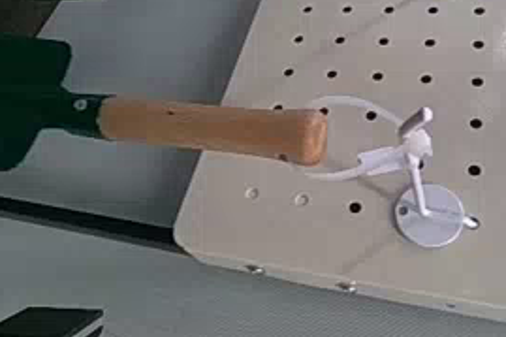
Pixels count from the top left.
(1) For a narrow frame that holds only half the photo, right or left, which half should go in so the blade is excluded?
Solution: right
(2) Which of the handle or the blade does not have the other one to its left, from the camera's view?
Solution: the blade
